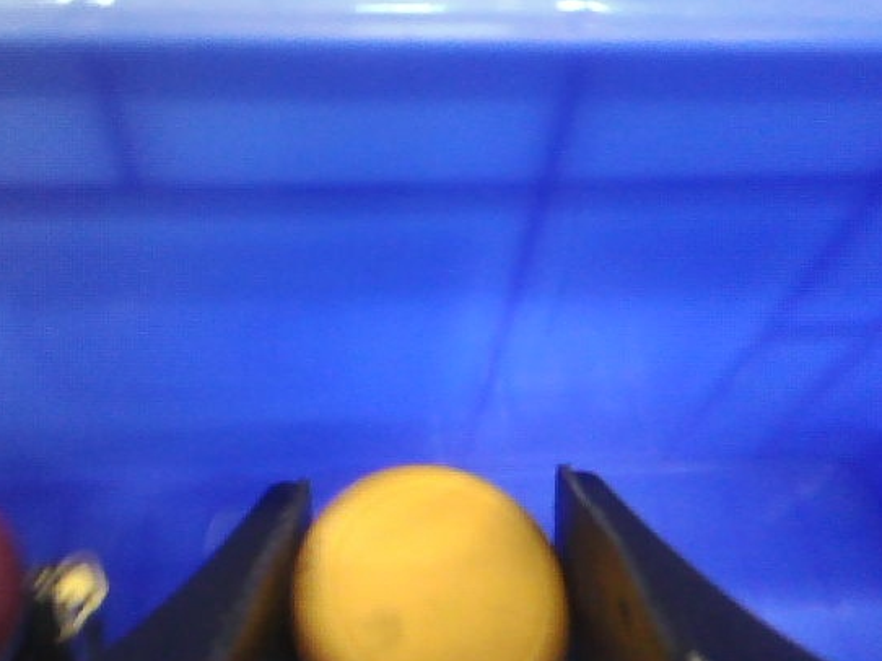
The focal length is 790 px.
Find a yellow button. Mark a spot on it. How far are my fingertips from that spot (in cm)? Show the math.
Where the fingertips would meet: pixel (434, 536), depth ≈ 11.7 cm
Yellow button: pixel (432, 604), depth ≈ 9.5 cm
Forward = object depth - fingertip depth = 9.5 - 11.7 = -2.2 cm
Right of the fingertips ≈ 0.0 cm
Down from the fingertips ≈ 0.2 cm
Straight-line distance = sqrt(forward^2 + right^2 + down^2) = sqrt((-2.2)^2 + 0.0^2 + 0.2^2) = 2.2 cm
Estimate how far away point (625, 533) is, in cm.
9.4
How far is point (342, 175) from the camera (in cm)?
13.1
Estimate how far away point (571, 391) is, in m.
0.197
